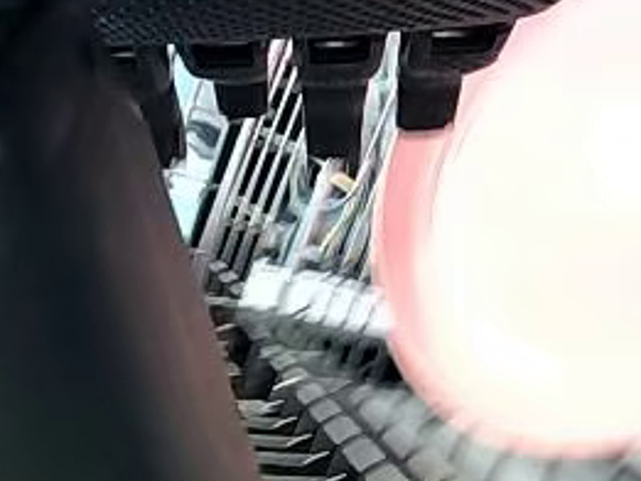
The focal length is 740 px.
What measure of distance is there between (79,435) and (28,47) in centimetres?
2.9

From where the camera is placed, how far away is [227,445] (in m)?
0.075

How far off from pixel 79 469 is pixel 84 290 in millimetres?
14

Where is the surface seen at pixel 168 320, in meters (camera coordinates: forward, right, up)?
(0.062, -0.013, -0.007)

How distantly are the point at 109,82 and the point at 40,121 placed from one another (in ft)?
0.035

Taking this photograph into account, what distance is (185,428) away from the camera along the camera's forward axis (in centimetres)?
6.4

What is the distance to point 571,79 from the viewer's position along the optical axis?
29.8 centimetres

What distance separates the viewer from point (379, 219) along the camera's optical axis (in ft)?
1.107

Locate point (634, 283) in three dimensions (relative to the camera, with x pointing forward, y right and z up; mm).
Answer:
(279, 114, -16)

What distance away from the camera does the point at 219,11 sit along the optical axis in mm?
81

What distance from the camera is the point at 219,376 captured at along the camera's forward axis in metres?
0.079

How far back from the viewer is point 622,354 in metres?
0.274

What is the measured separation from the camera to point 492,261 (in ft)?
1.060

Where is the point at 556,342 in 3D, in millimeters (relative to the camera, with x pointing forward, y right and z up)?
(297, 92, -40)

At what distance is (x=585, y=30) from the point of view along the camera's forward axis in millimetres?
287
